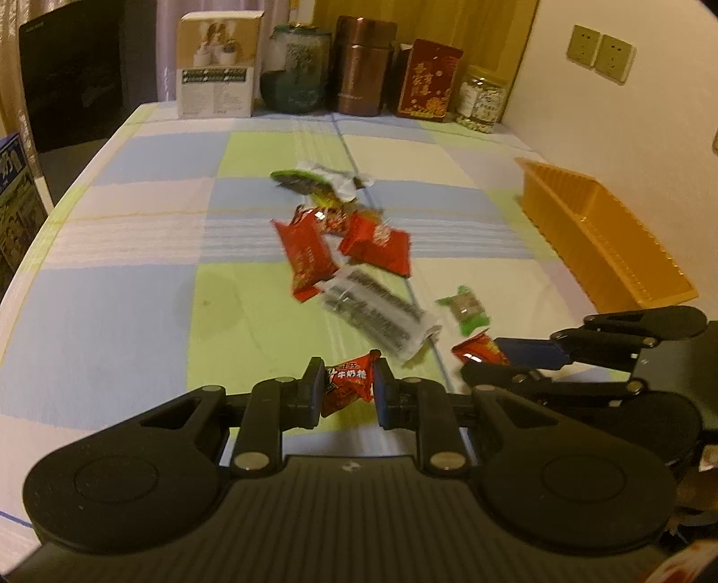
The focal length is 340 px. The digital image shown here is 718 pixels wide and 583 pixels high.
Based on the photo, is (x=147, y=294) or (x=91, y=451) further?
(x=147, y=294)

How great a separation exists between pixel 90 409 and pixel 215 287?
13.5cm

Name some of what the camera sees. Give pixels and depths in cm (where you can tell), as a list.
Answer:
- red box (429, 81): 54.8 cm
- orange basket (601, 233): 42.2 cm
- green candy (467, 310): 25.6 cm
- white printed wrapper (377, 314): 23.0 cm
- small red milk candy (348, 381): 14.5 cm
- clear jar (483, 99)

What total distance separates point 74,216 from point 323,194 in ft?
0.94

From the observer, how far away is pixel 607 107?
16.68 inches

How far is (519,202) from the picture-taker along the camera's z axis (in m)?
0.44

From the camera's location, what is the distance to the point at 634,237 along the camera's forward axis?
0.36 m

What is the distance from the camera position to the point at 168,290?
236 millimetres

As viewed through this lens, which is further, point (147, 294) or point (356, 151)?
point (356, 151)

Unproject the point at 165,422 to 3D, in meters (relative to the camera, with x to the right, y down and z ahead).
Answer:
(-0.049, 0.037, 0.075)

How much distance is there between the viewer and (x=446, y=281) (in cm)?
29.5

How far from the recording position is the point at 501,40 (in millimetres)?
567

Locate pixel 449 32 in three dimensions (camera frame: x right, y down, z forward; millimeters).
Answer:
(215, -540, 547)

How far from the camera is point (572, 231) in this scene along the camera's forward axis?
31.3 cm

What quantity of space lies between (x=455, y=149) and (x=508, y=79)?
1.176 feet

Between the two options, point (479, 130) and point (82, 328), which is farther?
point (479, 130)

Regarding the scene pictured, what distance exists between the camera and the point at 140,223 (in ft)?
0.93

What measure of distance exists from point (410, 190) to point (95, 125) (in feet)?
2.45
